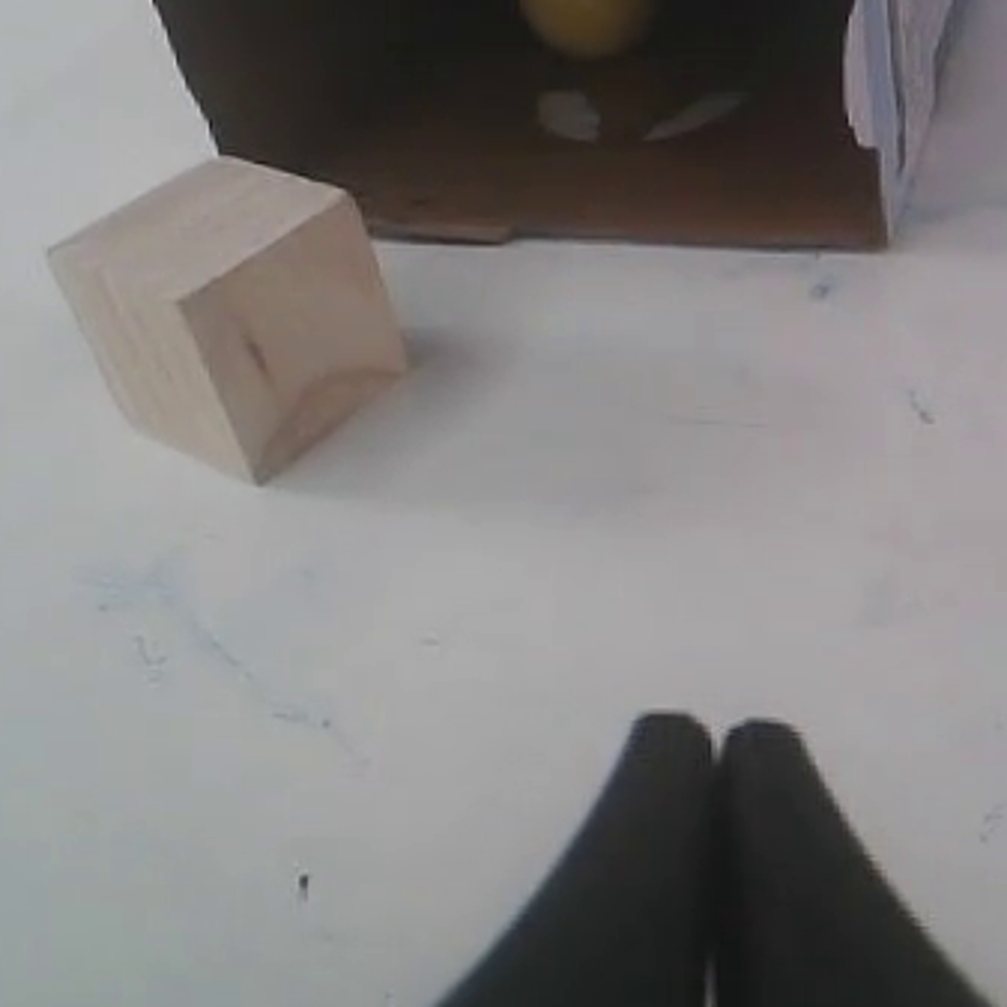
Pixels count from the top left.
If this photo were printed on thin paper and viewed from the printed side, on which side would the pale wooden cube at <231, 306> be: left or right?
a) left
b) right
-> a
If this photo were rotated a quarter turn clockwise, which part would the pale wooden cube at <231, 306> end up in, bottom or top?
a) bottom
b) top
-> b
